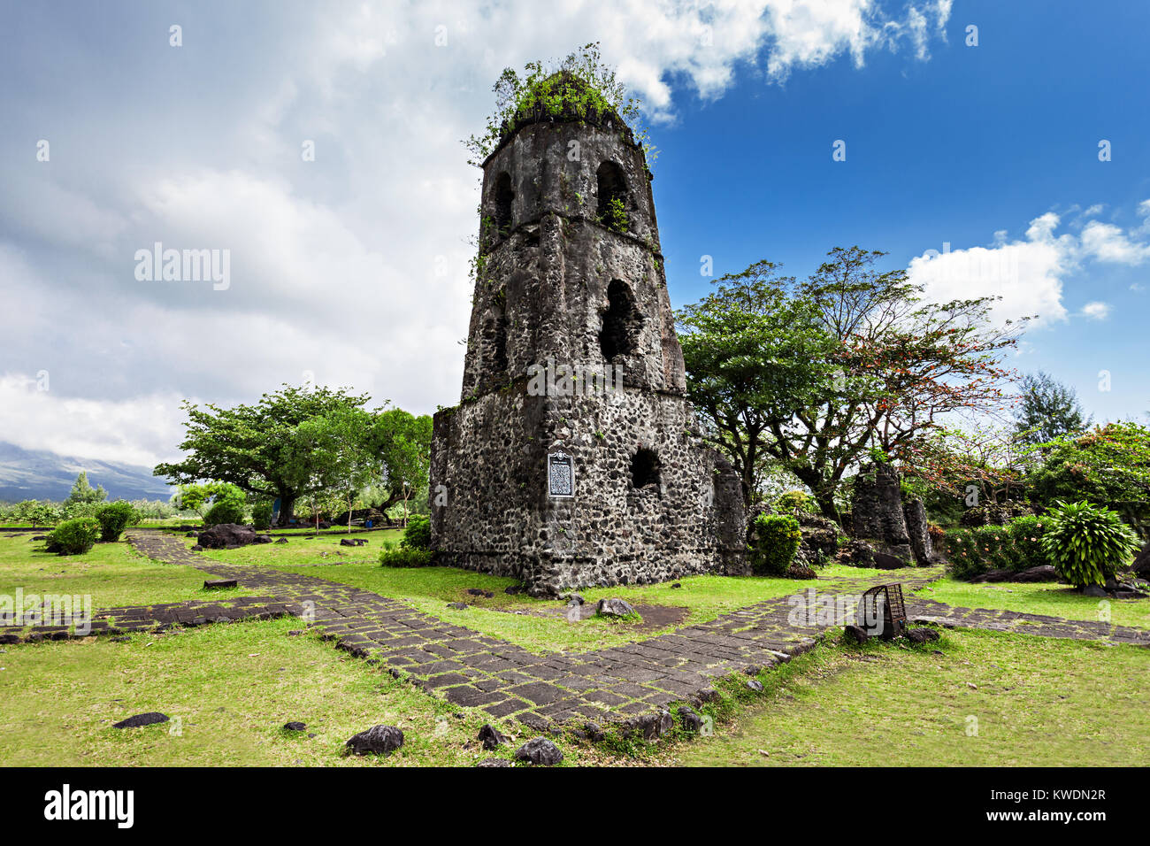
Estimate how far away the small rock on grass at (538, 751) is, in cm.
304.5
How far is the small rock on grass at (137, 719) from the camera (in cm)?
352.7
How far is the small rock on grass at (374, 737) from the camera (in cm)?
315.2
